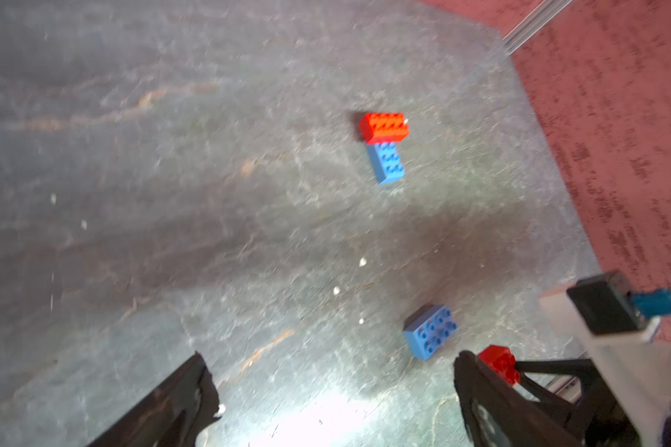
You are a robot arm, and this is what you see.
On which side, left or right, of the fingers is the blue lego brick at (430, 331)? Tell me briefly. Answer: Easy: right.
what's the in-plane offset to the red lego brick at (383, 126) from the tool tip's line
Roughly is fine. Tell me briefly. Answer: About 0.07 m right and 0.04 m up.
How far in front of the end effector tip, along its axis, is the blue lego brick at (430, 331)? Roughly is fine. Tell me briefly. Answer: Estimated 0.15 m.
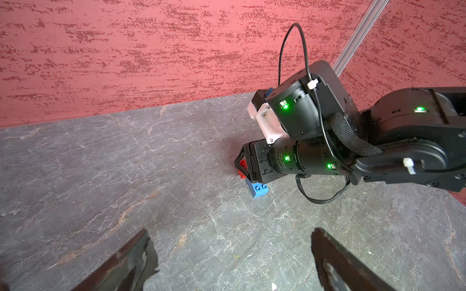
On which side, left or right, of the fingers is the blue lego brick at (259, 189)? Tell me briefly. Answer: Easy: right.
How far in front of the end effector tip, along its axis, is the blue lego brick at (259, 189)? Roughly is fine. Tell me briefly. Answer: Estimated 0.20 m.
